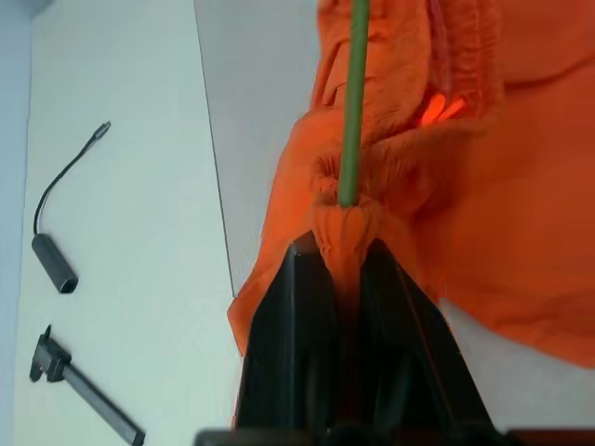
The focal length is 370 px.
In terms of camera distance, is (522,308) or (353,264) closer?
(353,264)

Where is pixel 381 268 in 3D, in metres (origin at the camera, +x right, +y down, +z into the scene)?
(0.016, 0.009, 0.071)

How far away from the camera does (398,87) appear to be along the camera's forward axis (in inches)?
4.51

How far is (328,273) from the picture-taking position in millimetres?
69

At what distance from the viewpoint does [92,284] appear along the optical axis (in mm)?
418

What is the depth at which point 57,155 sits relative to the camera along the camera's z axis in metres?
0.522

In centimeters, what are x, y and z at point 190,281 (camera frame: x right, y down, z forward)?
(-9.9, 5.2, 33.7)

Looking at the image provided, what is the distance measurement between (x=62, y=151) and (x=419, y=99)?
55.2cm

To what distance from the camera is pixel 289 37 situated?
1.108ft

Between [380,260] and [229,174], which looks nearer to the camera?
[380,260]

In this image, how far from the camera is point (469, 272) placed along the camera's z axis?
212 millimetres

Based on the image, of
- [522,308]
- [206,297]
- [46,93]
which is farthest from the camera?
[46,93]

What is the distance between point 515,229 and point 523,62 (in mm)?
101

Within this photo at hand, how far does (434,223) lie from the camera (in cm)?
22.3

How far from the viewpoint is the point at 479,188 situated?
218 mm

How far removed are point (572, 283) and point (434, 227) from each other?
0.076 meters

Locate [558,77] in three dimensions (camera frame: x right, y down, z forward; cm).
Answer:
(15.3, -8.6, 21.4)

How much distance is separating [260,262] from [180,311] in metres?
0.227

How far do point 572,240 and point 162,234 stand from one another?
0.335 metres

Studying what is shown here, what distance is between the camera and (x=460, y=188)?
221mm

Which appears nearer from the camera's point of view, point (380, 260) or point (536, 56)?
point (380, 260)

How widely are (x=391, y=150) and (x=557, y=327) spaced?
0.160m

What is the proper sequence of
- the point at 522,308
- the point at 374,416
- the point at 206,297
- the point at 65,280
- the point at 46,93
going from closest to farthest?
the point at 374,416
the point at 522,308
the point at 206,297
the point at 65,280
the point at 46,93
